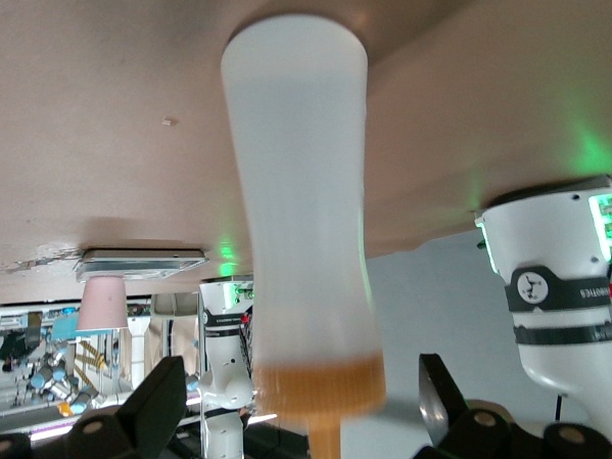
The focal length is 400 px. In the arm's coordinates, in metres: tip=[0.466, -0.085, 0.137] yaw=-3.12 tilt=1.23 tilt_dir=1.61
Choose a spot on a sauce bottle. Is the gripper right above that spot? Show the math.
Sauce bottle: at (300, 214)
Going straight down, the gripper lands at: (286, 60)
Offset right in the image ~ 0.005 m
Offset up in the image ~ 0.024 m (measured in the arm's xy plane; from this camera angle, the point appears below the landing spot)
Image right, in the arm's axes = (cos(yaw), sin(yaw)) = (cos(-3.12), sin(-3.12)) = (-1.000, -0.022)
Image up, in the arm's axes = (-sin(yaw), cos(yaw)) = (0.022, -1.000)
Move = offset right * image right + offset up * image up = 0.005 * (-1.000, -0.022) + 0.024 * (0.022, -1.000) = (-0.004, -0.024) m
New position = tip + move = (0.466, -0.085) + (-0.004, -0.024) = (0.462, -0.109) m
Length of the move = sqrt((-0.004)**2 + (-0.024)**2) = 0.024 m
Lined up (within 0.02 m)? 0.024 >= 0.02, so no
